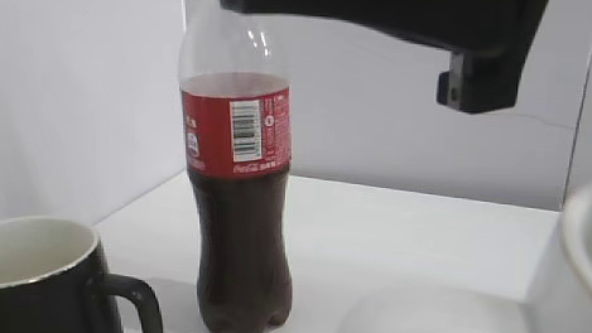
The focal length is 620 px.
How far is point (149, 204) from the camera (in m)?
0.604
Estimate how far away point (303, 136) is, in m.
0.696
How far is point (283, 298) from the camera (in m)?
0.403
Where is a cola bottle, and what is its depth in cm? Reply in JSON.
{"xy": [239, 203], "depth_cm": 35.9}
